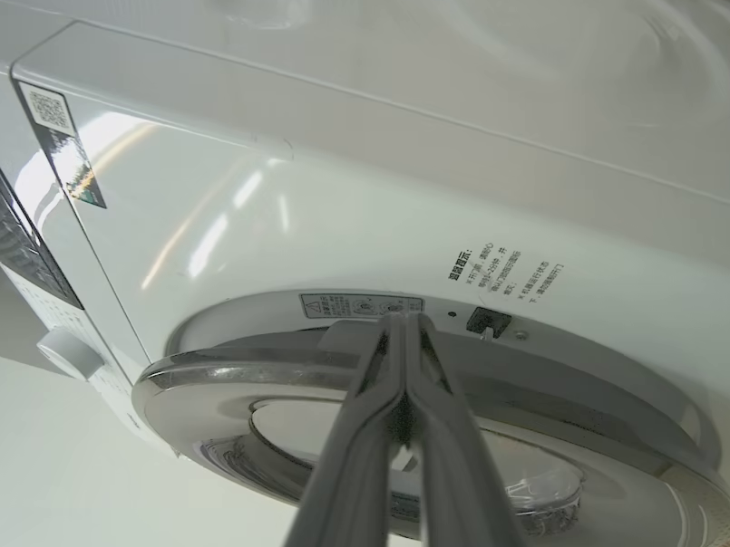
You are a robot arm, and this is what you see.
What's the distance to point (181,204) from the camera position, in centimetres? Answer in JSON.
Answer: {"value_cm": 22.0}
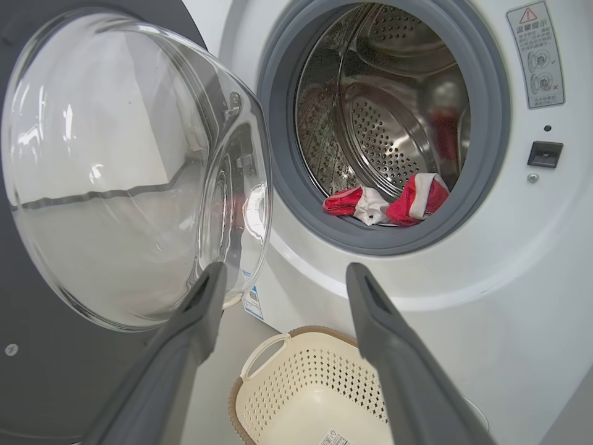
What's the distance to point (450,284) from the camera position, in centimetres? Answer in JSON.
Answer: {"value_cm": 39.3}
